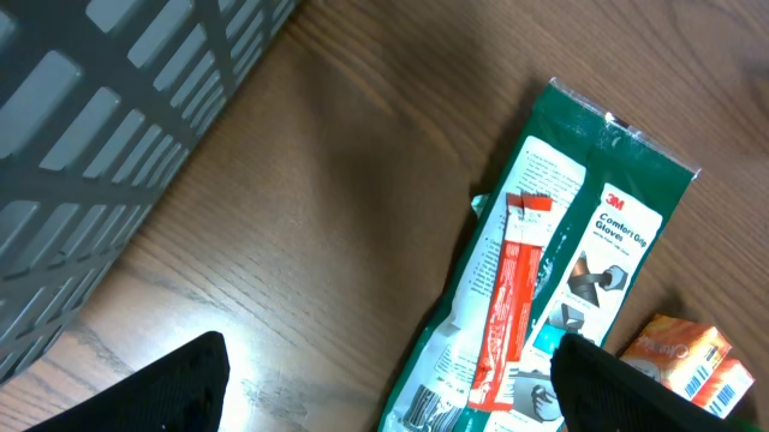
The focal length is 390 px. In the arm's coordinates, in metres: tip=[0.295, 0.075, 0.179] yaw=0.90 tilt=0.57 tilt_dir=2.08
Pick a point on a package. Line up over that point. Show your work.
Package: at (585, 162)
Where the gripper would land: (322, 280)
Gap right in the picture ≈ 0.179 m
Gap up in the picture ≈ 0.086 m
Picture right, in the arm's axes = (cos(yaw), sin(yaw)) = (cos(0.90), sin(0.90)) = (0.622, 0.783)
Picture up, in the arm's axes = (-sin(yaw), cos(yaw)) = (-0.783, 0.622)
Move = gap right × picture right + gap up × picture up = 0.179 × (0.622, 0.783) + 0.086 × (-0.783, 0.622) = (0.044, 0.194) m
Goal = tip + move = (0.295, 0.075) + (0.044, 0.194) = (0.339, 0.269) m
Distance to move = √(0.044² + 0.194²) = 0.199 m
Lined up already (within 0.02 m)? 0.199 ≥ 0.02, so no
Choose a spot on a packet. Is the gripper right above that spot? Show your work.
Packet: at (722, 391)
Where the gripper would land: (322, 280)
Gap right in the picture ≈ 0.289 m
Gap up in the picture ≈ -0.080 m
Picture right, in the arm's axes = (cos(yaw), sin(yaw)) = (cos(0.90), sin(0.90)) = (0.622, 0.783)
Picture up, in the arm's axes = (-sin(yaw), cos(yaw)) = (-0.783, 0.622)
Move = gap right × picture right + gap up × picture up = 0.289 × (0.622, 0.783) + (-0.080) × (-0.783, 0.622) = (0.242, 0.177) m
Goal = tip + move = (0.295, 0.075) + (0.242, 0.177) = (0.537, 0.252) m
Distance to move = √(0.242² + 0.177²) = 0.300 m
Lined up (within 0.02 m)? 0.300 ≥ 0.02, so no
